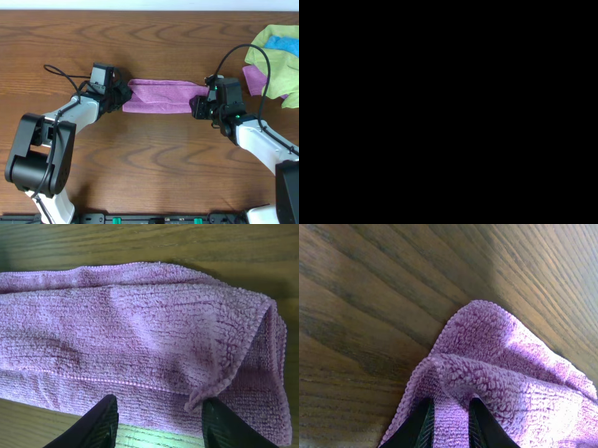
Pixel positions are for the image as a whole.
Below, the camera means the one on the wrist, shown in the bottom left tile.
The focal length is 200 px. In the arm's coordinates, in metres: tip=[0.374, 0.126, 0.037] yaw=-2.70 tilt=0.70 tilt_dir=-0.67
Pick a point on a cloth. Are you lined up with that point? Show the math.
Cloth: pixel (115, 330)
Where the gripper would land if lowered vertically: (174, 400)
Error right in the image ≈ -0.039 m
Error up in the image ≈ 0.045 m
Image right, in the arm's axes = (cos(yaw), sin(yaw)) = (cos(-2.70), sin(-2.70)) = (-0.904, -0.427)
Image up, in the arm's axes = (-sin(yaw), cos(yaw)) = (0.427, -0.904)
Move = error right × image right + error up × image up = -0.039 × (-0.904, -0.427) + 0.045 × (0.427, -0.904) = (0.054, -0.024) m
New position = tip + move = (0.374, 0.126) + (0.054, -0.024) = (0.428, 0.102) m
Length of the move = √(0.054² + (-0.024)²) = 0.059 m
Lined up (within 0.02 m)? 0.059 ≥ 0.02, so no
